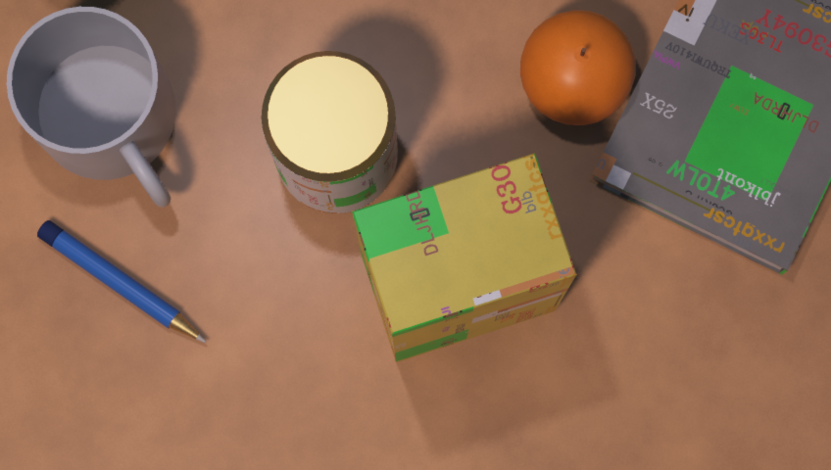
i need the depth for the spot at (583, 256)
Roughly is fine.
It's about 111 centimetres away.

Is the box @ (464, 257) less than 40 centimetres from the camera?
No

Need depth of the mug @ (93, 96) from the camera. Roughly is fine.
It's about 113 centimetres away.

Camera-to-marker @ (116, 279) range? Roughly is fine.
Roughly 110 centimetres from the viewpoint.

